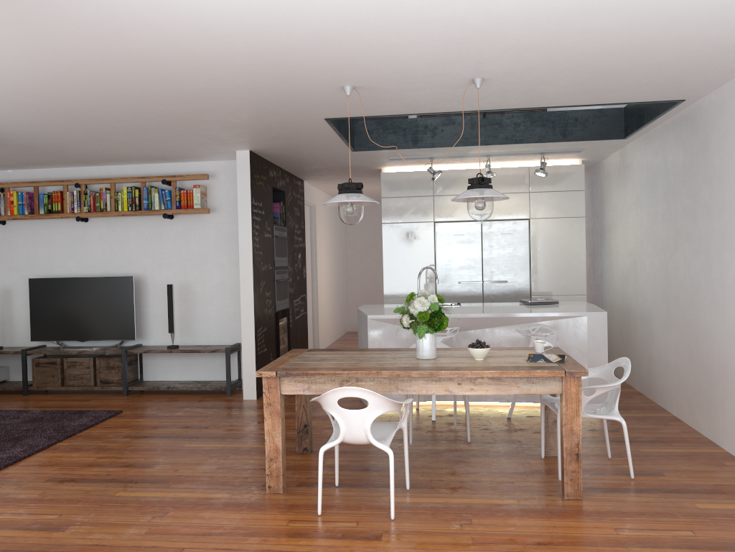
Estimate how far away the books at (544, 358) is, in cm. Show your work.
Edge pixels: (527, 358), (565, 359)
True size: about 23.5 cm
Apparent size = sqrt((565 - 527)^2 + (359 - 358)^2) = 38 px
Focal length: about 640 px
Depth = focal length * true size / apparent size = 640 * 23.5 / 38 = 395.8 cm
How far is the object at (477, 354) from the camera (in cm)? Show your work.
Edge pixels: (467, 348), (490, 348)
True size: about 14.5 cm
Apparent size = 490 - 467 = 23 px
Depth = focal length * true size / apparent size = 640 * 14.5 / 23 = 403.5 cm
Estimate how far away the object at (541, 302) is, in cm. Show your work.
Edge pixels: (519, 301), (558, 301)
True size: about 39.1 cm
Apparent size = 558 - 519 = 39 px
Depth = focal length * true size / apparent size = 640 * 39.1 / 39 = 641.6 cm
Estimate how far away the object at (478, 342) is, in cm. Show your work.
Edge pixels: (467, 346), (490, 346)
True size: about 14.1 cm
Apparent size = 490 - 467 = 23 px
Depth = focal length * true size / apparent size = 640 * 14.1 / 23 = 392.3 cm
